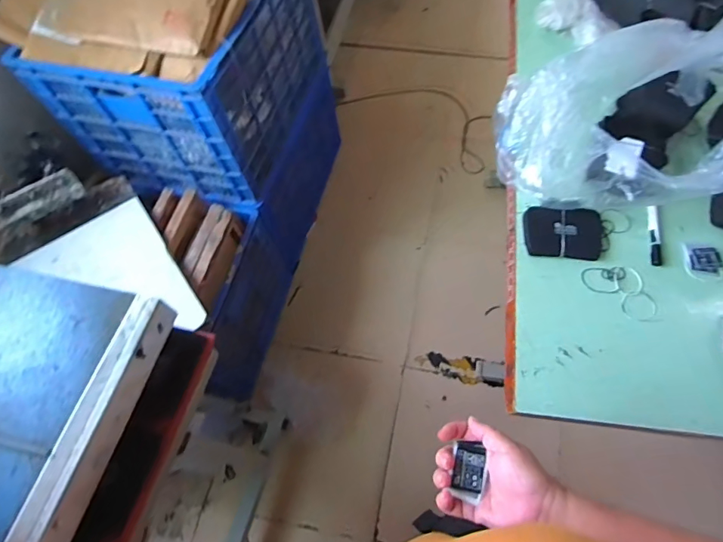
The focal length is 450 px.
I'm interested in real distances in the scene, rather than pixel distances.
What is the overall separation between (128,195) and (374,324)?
84.5cm

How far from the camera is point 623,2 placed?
0.937 m

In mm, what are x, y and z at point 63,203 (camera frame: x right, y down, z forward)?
(-773, -177, 1235)

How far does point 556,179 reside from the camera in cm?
76.9

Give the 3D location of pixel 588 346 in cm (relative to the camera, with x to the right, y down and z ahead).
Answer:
(36.9, 12.3, 69.6)

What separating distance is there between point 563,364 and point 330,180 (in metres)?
1.376

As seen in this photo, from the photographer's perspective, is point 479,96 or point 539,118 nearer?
point 539,118

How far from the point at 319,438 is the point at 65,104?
43.94 inches

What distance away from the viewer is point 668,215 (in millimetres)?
775

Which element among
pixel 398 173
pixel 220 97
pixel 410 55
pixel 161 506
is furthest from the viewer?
pixel 410 55

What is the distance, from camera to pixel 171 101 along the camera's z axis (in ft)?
3.386

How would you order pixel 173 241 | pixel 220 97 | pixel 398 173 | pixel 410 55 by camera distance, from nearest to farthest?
pixel 220 97 → pixel 173 241 → pixel 398 173 → pixel 410 55

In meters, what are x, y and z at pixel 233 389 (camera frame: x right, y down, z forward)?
(-0.377, 0.351, 1.365)

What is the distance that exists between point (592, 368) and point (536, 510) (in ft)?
1.184

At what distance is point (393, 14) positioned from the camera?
7.846ft

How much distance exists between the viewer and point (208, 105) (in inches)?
39.94

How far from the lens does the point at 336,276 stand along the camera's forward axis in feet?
5.541

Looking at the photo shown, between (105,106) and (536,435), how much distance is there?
150.5 centimetres

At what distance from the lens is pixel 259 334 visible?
1443 millimetres

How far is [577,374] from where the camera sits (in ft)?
2.231

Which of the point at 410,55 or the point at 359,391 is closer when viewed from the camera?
the point at 359,391

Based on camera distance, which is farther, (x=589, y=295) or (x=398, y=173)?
(x=398, y=173)

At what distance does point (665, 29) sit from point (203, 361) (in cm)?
102.5
